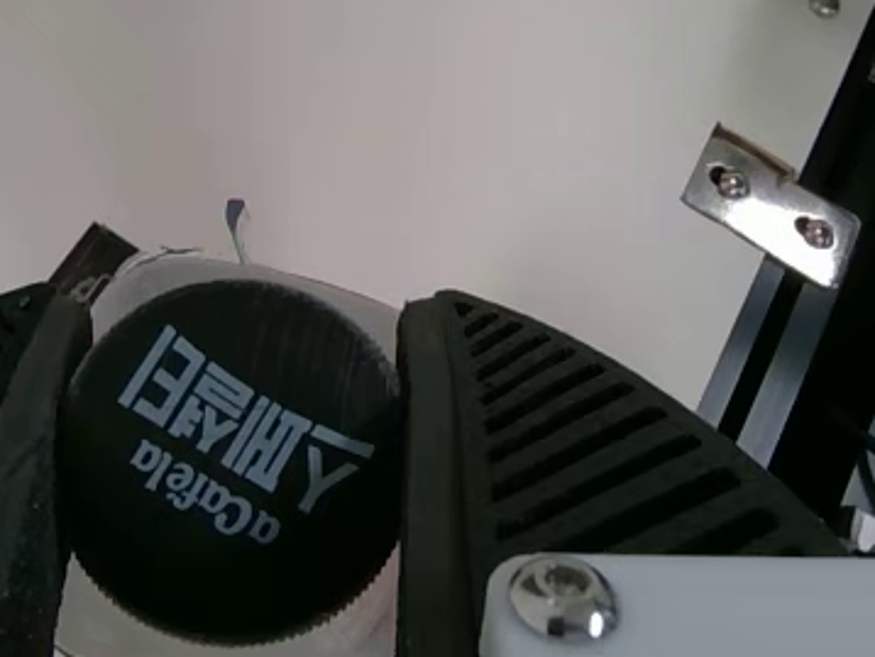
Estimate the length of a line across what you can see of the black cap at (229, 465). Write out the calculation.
Actual size ~ 3.9 cm
Edge pixels: (229, 282), (229, 641)
Apparent size = 641 - 282 = 359 px
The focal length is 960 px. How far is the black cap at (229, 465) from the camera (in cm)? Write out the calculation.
Depth = focal length * actual size / apparent size = 960 * 3.9 / 359 = 10.4 cm
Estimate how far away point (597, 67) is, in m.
0.382
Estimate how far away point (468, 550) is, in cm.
8.0
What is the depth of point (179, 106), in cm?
35.3
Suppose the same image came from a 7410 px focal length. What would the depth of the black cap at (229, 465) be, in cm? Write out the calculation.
Depth = focal length * actual size / apparent size = 7410 * 3.9 / 359 = 80.5 cm
